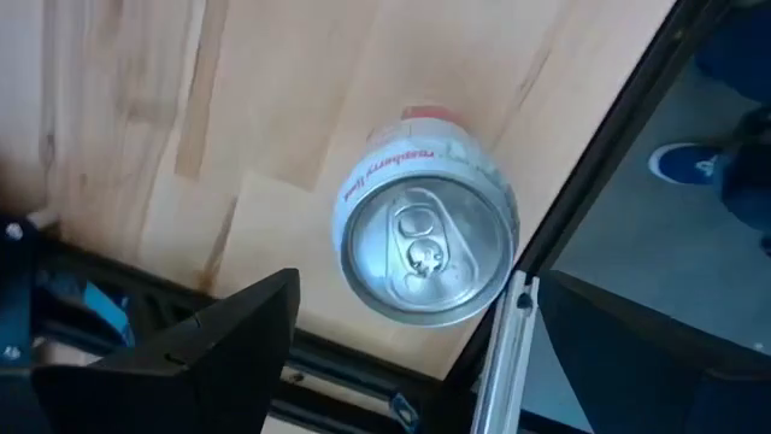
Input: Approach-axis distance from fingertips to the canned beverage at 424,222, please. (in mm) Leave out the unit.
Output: 15
